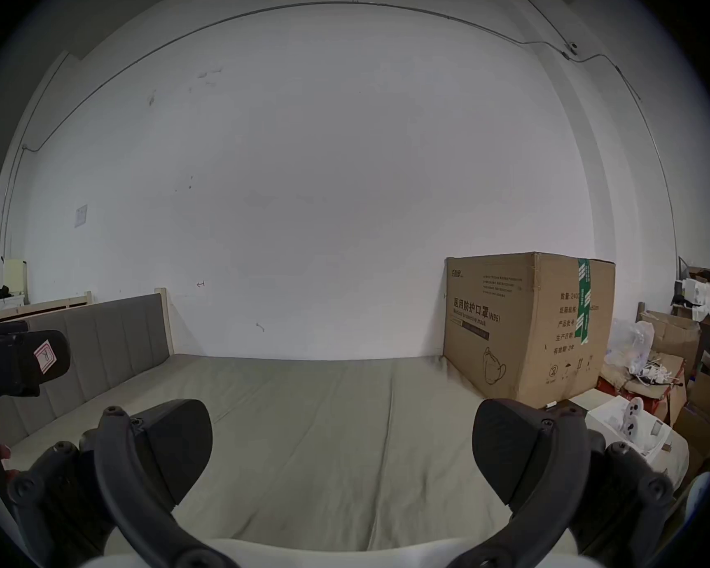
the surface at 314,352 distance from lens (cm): 110.0
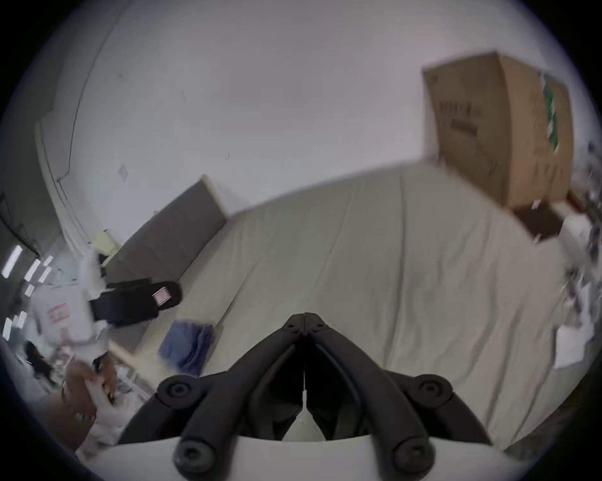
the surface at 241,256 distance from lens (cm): 76.3
